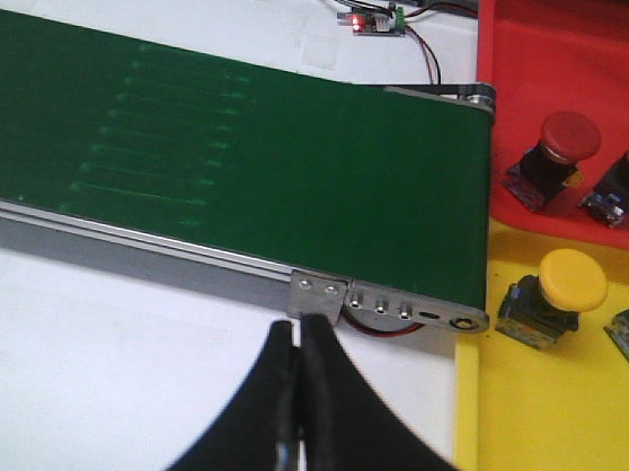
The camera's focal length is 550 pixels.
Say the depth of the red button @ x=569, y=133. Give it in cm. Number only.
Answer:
36.4
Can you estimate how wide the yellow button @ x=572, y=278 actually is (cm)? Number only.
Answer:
3.6
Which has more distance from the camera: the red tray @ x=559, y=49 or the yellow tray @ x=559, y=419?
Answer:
red tray
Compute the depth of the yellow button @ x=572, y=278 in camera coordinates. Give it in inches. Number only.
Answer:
12.3
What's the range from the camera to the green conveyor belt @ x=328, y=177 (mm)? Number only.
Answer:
347
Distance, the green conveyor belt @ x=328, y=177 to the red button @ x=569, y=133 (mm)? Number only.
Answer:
161
